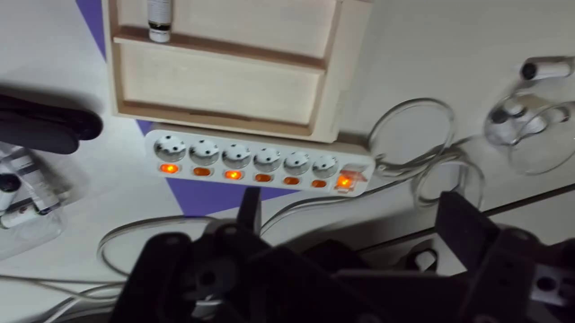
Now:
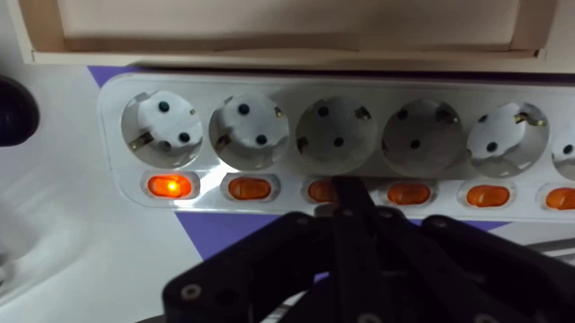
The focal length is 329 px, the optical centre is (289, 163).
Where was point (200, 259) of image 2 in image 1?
[172, 195]
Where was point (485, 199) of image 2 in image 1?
[290, 182]
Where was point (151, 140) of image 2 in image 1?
[161, 148]
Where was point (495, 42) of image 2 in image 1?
[303, 123]
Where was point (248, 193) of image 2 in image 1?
[201, 173]
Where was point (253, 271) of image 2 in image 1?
on the gripper
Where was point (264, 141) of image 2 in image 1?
[208, 152]
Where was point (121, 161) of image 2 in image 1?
[151, 158]
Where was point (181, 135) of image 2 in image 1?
[174, 147]
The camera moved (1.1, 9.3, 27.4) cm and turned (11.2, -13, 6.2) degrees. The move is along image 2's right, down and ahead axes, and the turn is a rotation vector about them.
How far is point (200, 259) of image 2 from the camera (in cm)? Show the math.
Same point in image 1: (172, 195)
Lens distortion: small
With the camera's turn undone = (172, 195) rotated by (-11.2, 13, -6.2) degrees = (256, 267)
Parallax in x = 256 - 200 = 56 px
Pixels from centre = 256 - 289 = -33 px
Depth = (focal length * move right - pixels from centre * move ahead) / parallax = (329 * 1.1 - (-33) * 27.4) / 56 = (361.9 - (-904.2)) / 56 = 1266.1 / 56 = 22.6 cm
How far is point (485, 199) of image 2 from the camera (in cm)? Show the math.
Same point in image 1: (290, 182)
Lens distortion: small
With the camera's turn undone = (290, 182) rotated by (-11.2, 13, -6.2) degrees = (373, 245)
Parallax in x = 373 - 485 = -112 px
Pixels from centre = 373 - 289 = 84 px
Depth = (focal length * move right - pixels from centre * move ahead) / parallax = (329 * 1.1 - 84 * 27.4) / (-112) = (361.9 - 2301.6) / (-112) = -1939.7 / (-112) = 17.3 cm
